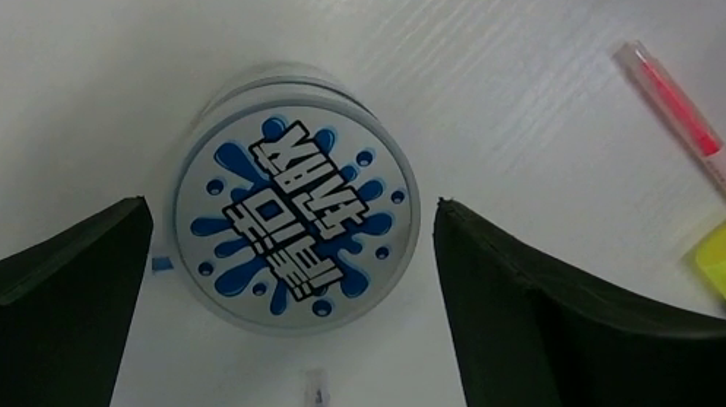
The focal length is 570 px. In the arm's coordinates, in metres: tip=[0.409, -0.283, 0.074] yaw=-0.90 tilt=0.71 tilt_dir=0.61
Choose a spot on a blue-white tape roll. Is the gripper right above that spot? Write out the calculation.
Blue-white tape roll: at (295, 204)
Going straight down, the gripper lands at: (286, 213)
Error right in the picture: about 0.002 m
Error up in the picture: about 0.005 m
Picture right, in the arm's axes = (cos(yaw), sin(yaw)) = (cos(-0.90), sin(-0.90)) = (0.622, -0.783)
Picture up, in the arm's axes = (-sin(yaw), cos(yaw)) = (0.783, 0.622)
Move = error right * picture right + error up * picture up = 0.002 * (0.622, -0.783) + 0.005 * (0.783, 0.622) = (0.005, 0.002) m
New position = tip + move = (0.409, -0.283) + (0.005, 0.002) = (0.414, -0.281) m
Length of the move = sqrt(0.005^2 + 0.002^2) = 0.005 m
Lined up (within 0.02 m)? 0.005 < 0.02, so yes
